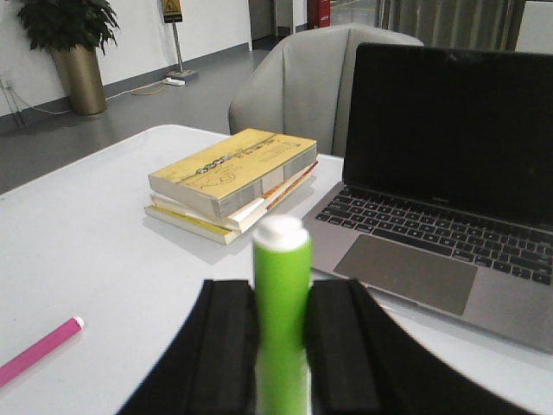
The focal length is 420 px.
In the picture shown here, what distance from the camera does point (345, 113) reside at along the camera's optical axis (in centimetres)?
106.2

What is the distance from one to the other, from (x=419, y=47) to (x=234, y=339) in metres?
0.55

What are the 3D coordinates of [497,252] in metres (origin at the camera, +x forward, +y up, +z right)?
(0.502, -0.064, 0.261)

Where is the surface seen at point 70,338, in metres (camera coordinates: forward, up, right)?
(0.425, -0.139, -0.201)

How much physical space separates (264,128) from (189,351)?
1.01 m

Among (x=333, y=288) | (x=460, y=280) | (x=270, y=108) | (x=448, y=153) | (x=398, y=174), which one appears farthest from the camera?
(x=270, y=108)

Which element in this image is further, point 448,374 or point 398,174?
point 398,174

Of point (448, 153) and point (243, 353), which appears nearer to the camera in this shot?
point (243, 353)

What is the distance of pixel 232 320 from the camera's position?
3.74 inches

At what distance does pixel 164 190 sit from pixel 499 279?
1.395 ft

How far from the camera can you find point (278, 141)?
0.67 meters

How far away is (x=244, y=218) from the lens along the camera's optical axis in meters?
0.55

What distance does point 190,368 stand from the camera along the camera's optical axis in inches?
3.15

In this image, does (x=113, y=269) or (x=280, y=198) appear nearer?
(x=113, y=269)

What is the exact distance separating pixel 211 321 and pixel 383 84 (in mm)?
549

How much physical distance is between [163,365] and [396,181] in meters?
0.58

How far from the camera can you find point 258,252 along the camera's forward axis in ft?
0.33

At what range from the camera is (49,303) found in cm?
46.9

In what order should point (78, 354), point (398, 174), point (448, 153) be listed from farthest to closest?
1. point (398, 174)
2. point (448, 153)
3. point (78, 354)

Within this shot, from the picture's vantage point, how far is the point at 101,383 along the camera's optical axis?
0.38 m

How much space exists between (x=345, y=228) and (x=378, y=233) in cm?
4.2

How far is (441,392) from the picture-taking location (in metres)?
0.07

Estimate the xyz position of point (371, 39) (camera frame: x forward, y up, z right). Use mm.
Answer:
(991, 366, 227)
